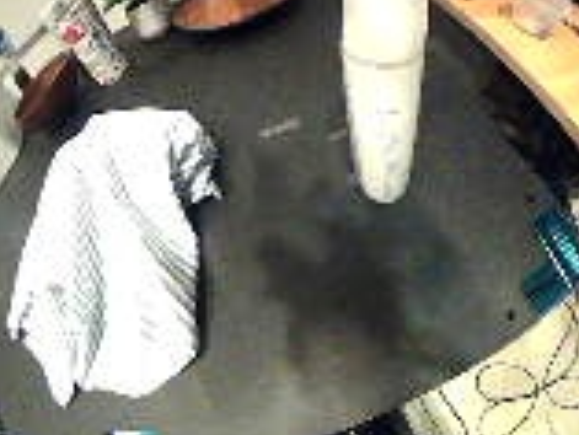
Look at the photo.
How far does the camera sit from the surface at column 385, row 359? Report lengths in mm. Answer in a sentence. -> In this image, the depth of the surface at column 385, row 359 is roughly 220mm.
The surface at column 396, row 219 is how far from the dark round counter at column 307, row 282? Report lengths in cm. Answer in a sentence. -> The estimated distance from the surface at column 396, row 219 to the dark round counter at column 307, row 282 is 11cm.
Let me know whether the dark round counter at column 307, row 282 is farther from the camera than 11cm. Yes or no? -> yes
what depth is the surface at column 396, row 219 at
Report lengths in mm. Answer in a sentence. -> The camera sees the surface at column 396, row 219 at a depth of 260mm.
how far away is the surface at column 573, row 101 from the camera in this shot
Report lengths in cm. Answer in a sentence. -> The camera sees the surface at column 573, row 101 at a depth of 25cm.
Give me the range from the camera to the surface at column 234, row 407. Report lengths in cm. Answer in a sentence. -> The surface at column 234, row 407 has a depth from the camera of 24cm.
